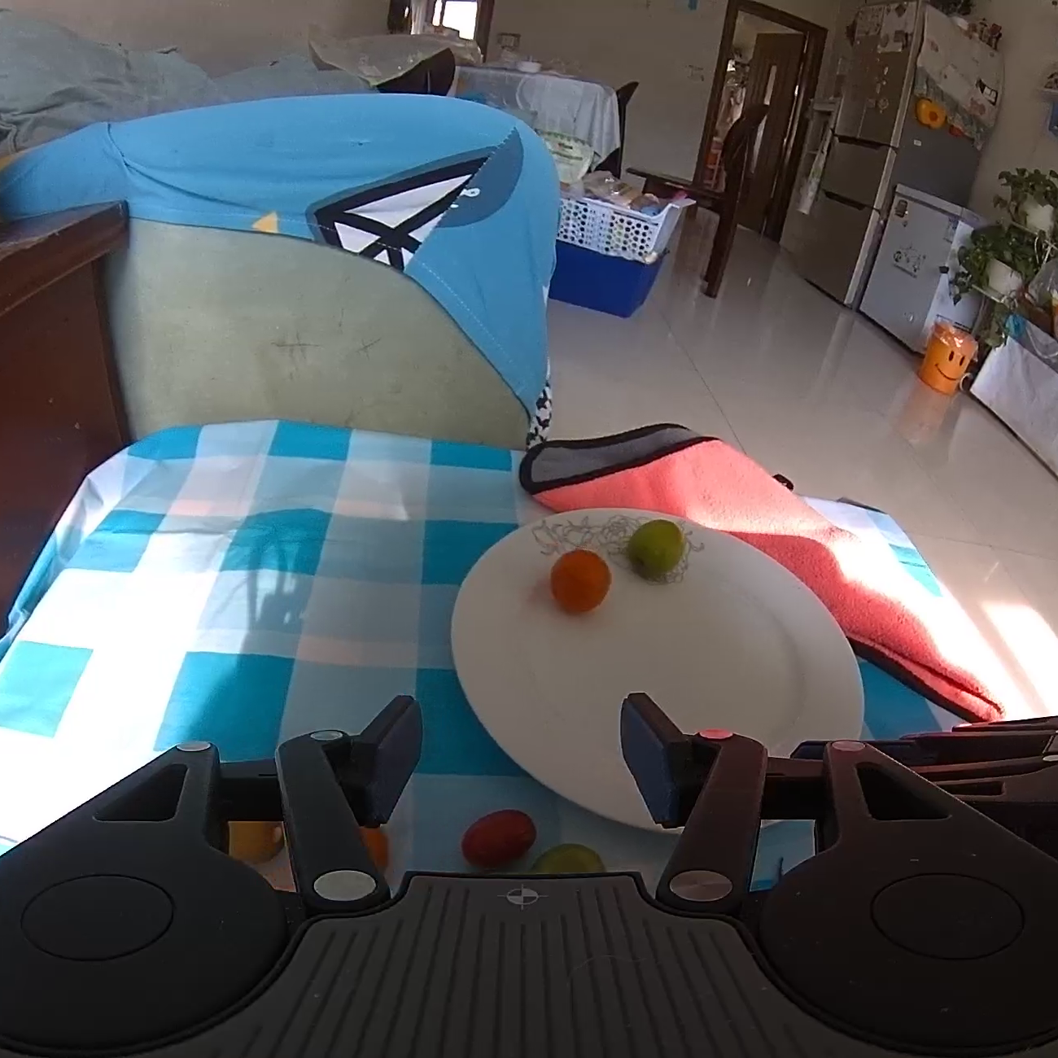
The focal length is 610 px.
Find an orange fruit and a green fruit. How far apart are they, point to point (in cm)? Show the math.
Orange fruit: pixel (581, 580), depth ≈ 29.3 cm
Green fruit: pixel (656, 548), depth ≈ 31.7 cm
Offset in the image plane ≈ 4.5 cm
Depth offset = 31.7 − 29.3 = 2.4 cm
Distance = √(offset in the image plane² + depth offset²) = √(4.5² + 2.4²) = 5.1 cm
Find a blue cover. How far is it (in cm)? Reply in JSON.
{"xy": [266, 163], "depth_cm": 28.9}
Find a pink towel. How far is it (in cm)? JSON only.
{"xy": [768, 538], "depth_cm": 35.0}
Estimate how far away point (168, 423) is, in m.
0.398
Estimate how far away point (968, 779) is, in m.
0.110
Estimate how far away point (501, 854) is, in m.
0.196
